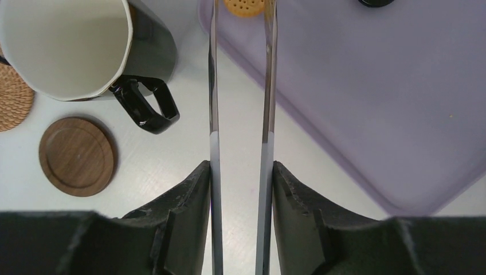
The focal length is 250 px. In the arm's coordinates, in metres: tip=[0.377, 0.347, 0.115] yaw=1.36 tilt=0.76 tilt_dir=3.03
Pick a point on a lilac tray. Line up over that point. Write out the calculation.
Lilac tray: at (381, 69)
Where the gripper would land: (253, 140)
Offset right in the image ~ 0.121 m
Offset up in the image ~ 0.070 m
Image right, in the arm's axes = (cos(yaw), sin(yaw)) = (cos(1.36), sin(1.36)) = (0.209, 0.978)
Image up, in the arm's axes = (-sin(yaw), cos(yaw)) = (-0.978, 0.209)
Move = offset right * image right + offset up * image up = 0.121 * (0.209, 0.978) + 0.070 * (-0.978, 0.209) = (-0.043, 0.133) m
Goal = tip + move = (0.377, 0.347) + (-0.043, 0.133) = (0.334, 0.480) m
Distance to move = sqrt((-0.043)**2 + 0.133**2) = 0.140 m
Lined up before the move (within 0.02 m)? 0.140 >= 0.02, so no
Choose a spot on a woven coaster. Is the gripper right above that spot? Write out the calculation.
Woven coaster: at (15, 91)
Where the gripper would land: (253, 140)
Offset right in the image ~ -0.255 m
Offset up in the image ~ 0.050 m
Image right, in the arm's axes = (cos(yaw), sin(yaw)) = (cos(1.36), sin(1.36)) = (0.209, 0.978)
Image up, in the arm's axes = (-sin(yaw), cos(yaw)) = (-0.978, 0.209)
Move = offset right * image right + offset up * image up = -0.255 * (0.209, 0.978) + 0.050 * (-0.978, 0.209) = (-0.102, -0.239) m
Goal = tip + move = (0.377, 0.347) + (-0.102, -0.239) = (0.275, 0.108) m
Distance to move = sqrt((-0.102)**2 + (-0.239)**2) = 0.260 m
Lined up (within 0.02 m)? 0.260 >= 0.02, so no
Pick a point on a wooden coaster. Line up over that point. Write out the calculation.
Wooden coaster: at (76, 156)
Where the gripper would land: (253, 140)
Offset right in the image ~ -0.193 m
Offset up in the image ~ -0.020 m
Image right, in the arm's axes = (cos(yaw), sin(yaw)) = (cos(1.36), sin(1.36)) = (0.209, 0.978)
Image up, in the arm's axes = (-sin(yaw), cos(yaw)) = (-0.978, 0.209)
Move = offset right * image right + offset up * image up = -0.193 * (0.209, 0.978) + (-0.020) * (-0.978, 0.209) = (-0.021, -0.193) m
Goal = tip + move = (0.377, 0.347) + (-0.021, -0.193) = (0.356, 0.154) m
Distance to move = sqrt((-0.021)**2 + (-0.193)**2) = 0.194 m
Lined up before the move (within 0.02 m)? 0.194 >= 0.02, so no
